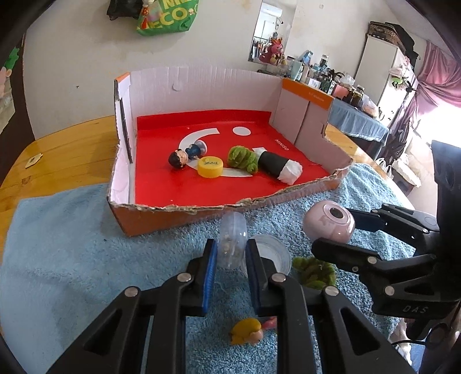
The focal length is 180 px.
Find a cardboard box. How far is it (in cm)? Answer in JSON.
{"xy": [298, 109], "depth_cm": 26.7}
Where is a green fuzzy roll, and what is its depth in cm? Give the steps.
Position in the image: (241, 157)
Endpoints: (228, 153), (257, 163)
Size in the image = √((257 - 228)² + (163 - 153)²) = 31 px
Physical size ≈ 3.7 cm
Depth = focal length · physical size / size in the image = 180 · 3.7 / 31 = 21.5 cm
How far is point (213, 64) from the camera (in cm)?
93.6
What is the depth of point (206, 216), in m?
0.137
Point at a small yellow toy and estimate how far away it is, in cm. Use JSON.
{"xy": [247, 330], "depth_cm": 9.2}
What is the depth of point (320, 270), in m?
0.121
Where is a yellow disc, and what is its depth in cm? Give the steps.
Position in the image: (210, 167)
Endpoints: (197, 167), (223, 167)
Size in the image = 223 - 197 = 26 px
Physical size ≈ 2.8 cm
Depth = focal length · physical size / size in the image = 180 · 2.8 / 26 = 19.4 cm
